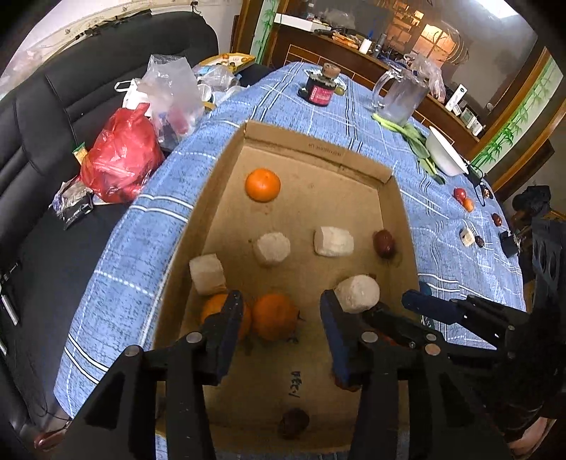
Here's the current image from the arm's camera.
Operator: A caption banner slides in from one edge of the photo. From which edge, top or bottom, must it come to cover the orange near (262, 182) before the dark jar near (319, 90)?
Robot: Bottom.
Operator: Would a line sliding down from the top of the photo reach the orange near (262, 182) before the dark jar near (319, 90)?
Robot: No.
